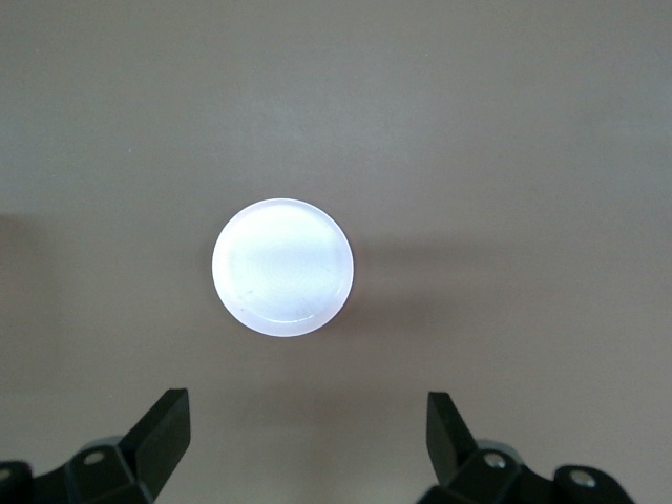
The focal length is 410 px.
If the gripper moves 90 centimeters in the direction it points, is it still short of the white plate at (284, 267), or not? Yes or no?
no
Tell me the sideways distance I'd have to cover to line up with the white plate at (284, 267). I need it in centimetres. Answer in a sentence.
Lining my fingers up with the white plate at (284, 267) takes a sideways move of 5.9 centimeters left.
